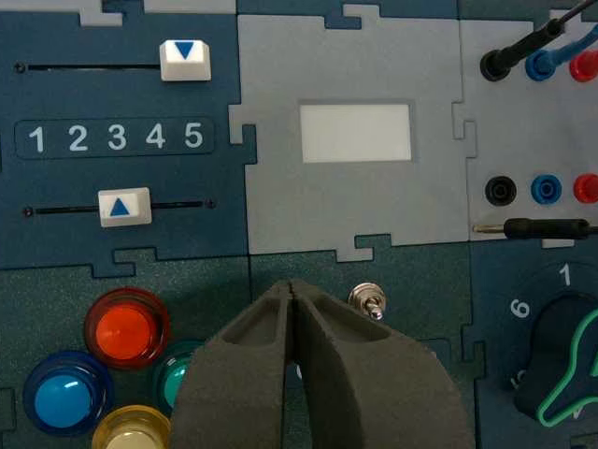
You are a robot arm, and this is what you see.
Measure how far the surface at [220, 101] and the surface at [571, 286] are from each other. Use m. A rough figure will do. Leave out the unit.
0.18

Measure how far the surface at [244, 123] and the surface at [431, 197] are from each other. Use m. A rough figure will do. Leave out the unit.
0.09

Measure how far the surface at [373, 65] and the surface at [384, 295] are from each other. Use m. A rough figure will do. Leave out the unit.
0.10

does the surface at [373, 65] exceed 0.3 m in distance from the camera
no

For this image, determine the depth of the surface at [244, 123]. Use m. A rough figure will do. Leave out the unit.
0.16

the surface at [431, 197] or the surface at [6, 279] nearer to camera
surface at [6, 279]

